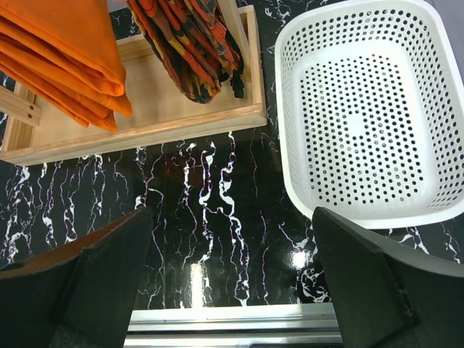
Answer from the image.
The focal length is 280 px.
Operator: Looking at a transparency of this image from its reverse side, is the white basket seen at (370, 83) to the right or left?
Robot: left
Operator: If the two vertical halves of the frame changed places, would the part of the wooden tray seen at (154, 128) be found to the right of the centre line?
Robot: yes
